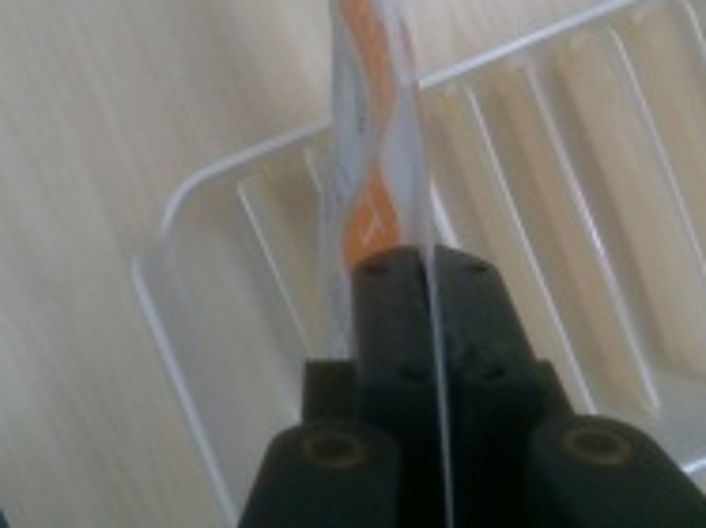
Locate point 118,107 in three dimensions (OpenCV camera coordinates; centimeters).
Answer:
(-9.5, -6.4, 33.1)

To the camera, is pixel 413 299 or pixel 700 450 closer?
pixel 413 299

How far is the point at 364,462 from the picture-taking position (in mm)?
72

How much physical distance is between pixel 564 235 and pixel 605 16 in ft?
0.291

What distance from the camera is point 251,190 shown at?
335mm

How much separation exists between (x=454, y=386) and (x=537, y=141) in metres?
0.256

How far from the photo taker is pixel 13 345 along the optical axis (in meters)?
0.341

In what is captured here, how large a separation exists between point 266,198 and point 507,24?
119mm

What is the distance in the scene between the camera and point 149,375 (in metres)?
0.342

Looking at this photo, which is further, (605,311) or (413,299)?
(605,311)

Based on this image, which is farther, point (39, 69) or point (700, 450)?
point (39, 69)

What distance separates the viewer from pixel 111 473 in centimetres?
34.6

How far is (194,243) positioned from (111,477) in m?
0.106

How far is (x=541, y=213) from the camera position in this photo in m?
0.327

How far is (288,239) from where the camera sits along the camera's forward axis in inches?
13.15

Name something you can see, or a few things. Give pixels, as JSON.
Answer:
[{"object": "pouch", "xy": [368, 122]}]

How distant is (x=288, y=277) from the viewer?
1.098 ft

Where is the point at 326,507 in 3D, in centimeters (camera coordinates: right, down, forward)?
(-0.2, 2.0, 6.6)
